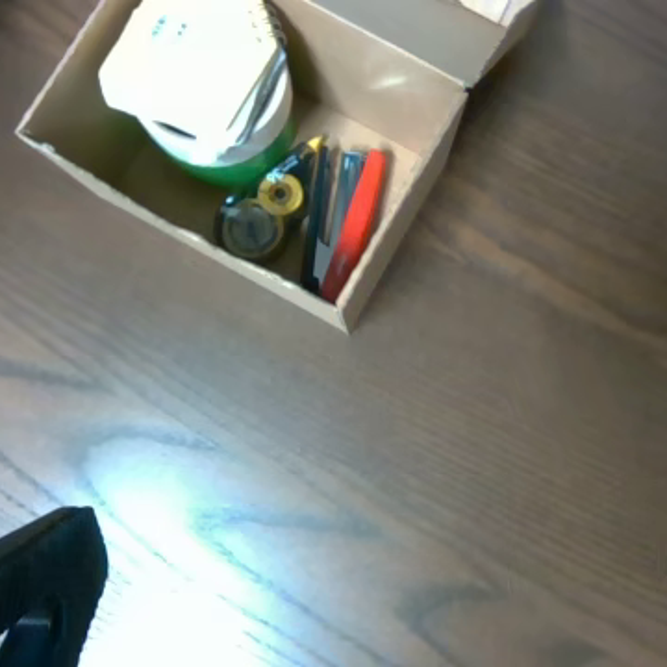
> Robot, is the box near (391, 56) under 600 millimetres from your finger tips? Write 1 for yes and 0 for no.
1
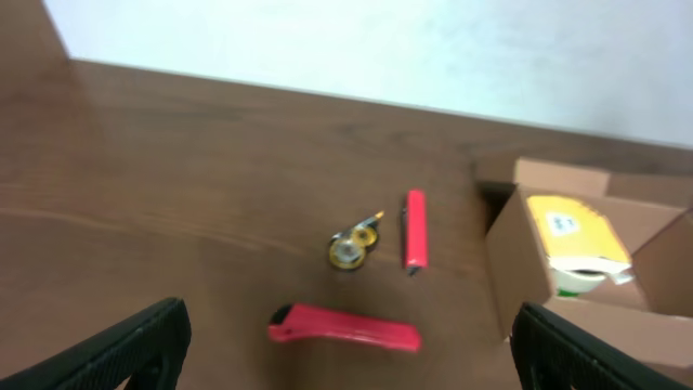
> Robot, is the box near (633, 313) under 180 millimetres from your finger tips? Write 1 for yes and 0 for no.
0
